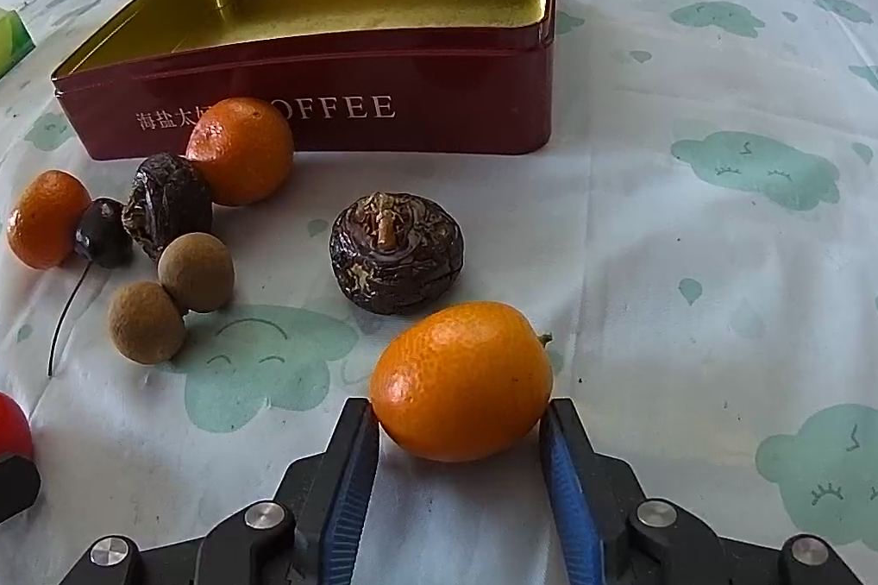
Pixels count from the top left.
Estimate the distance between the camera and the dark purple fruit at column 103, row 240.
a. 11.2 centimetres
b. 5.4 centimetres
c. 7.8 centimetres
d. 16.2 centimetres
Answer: d.
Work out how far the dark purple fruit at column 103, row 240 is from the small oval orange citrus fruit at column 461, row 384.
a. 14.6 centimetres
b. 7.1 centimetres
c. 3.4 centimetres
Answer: a.
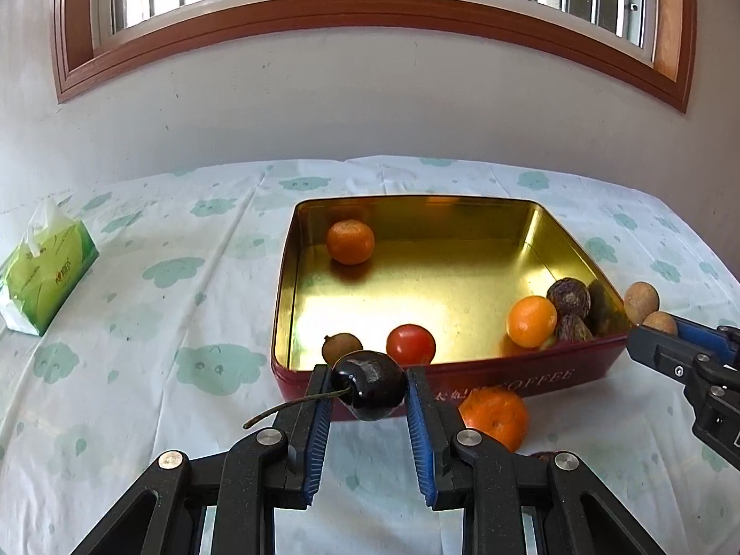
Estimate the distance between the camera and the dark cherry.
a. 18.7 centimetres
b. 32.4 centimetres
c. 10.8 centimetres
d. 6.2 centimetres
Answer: c.
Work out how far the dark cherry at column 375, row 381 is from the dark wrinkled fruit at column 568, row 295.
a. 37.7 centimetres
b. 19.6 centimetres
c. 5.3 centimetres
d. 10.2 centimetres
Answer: b.
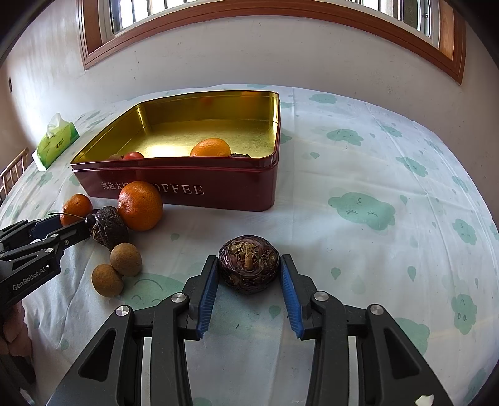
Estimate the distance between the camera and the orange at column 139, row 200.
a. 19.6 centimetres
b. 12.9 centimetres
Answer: b.
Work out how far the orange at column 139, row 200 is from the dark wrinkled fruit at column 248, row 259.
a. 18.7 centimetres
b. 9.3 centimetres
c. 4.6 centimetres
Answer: b.
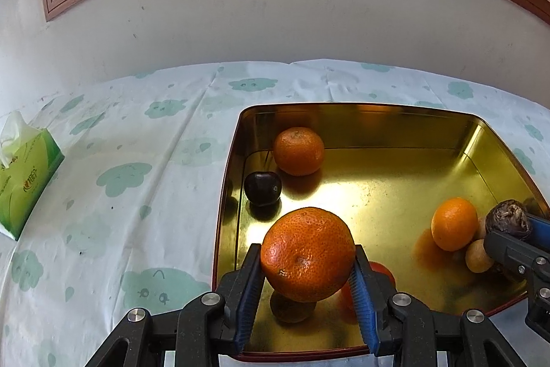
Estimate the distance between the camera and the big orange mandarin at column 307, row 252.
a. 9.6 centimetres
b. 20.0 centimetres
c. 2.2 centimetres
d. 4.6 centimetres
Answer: a.
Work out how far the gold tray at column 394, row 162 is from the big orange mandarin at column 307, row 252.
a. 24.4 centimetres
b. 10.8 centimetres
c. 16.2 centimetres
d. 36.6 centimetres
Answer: c.
